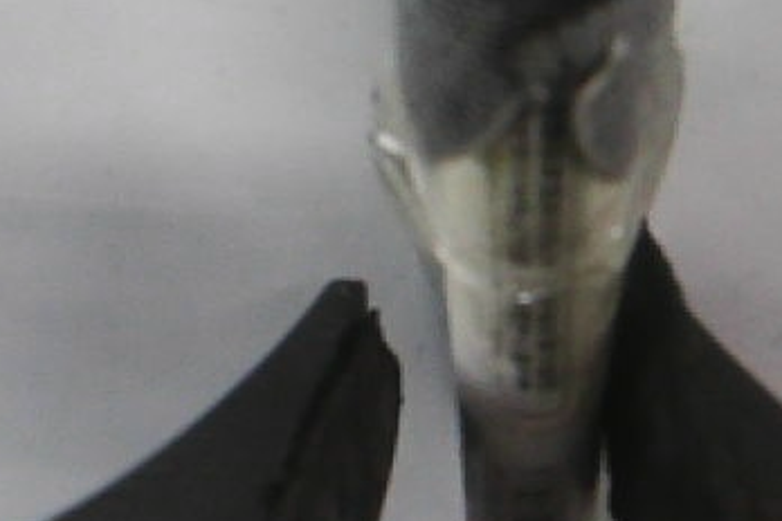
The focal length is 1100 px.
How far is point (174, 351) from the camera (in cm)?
14.1
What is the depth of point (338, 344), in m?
0.097
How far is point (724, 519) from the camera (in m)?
0.075
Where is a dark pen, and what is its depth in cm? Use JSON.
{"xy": [535, 70], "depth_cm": 8.3}
